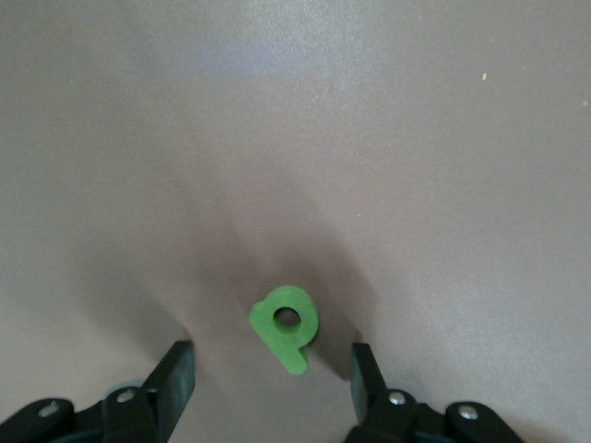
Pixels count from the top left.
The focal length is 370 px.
the spot at pixel (310, 212) distance from lens (m): 0.145
the spot at pixel (227, 33) depth (from camera) (m): 0.136
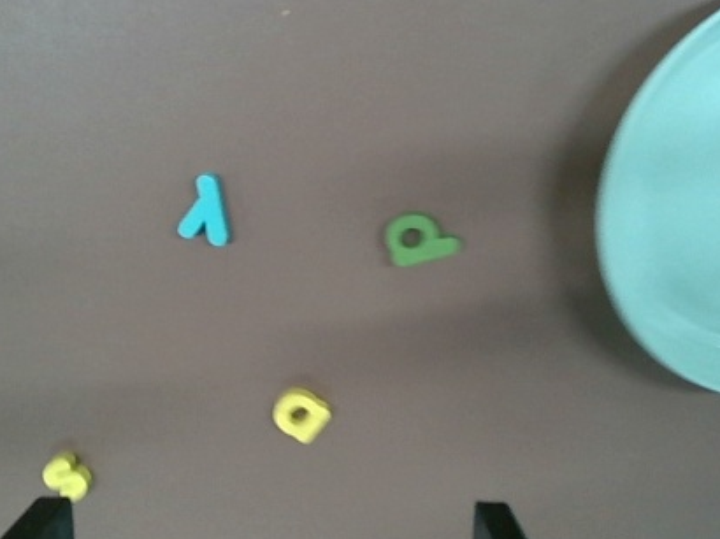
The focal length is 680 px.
the spot at pixel (685, 129) distance from lens (m): 0.321
the spot at pixel (531, 114) depth (from camera) (m): 0.321
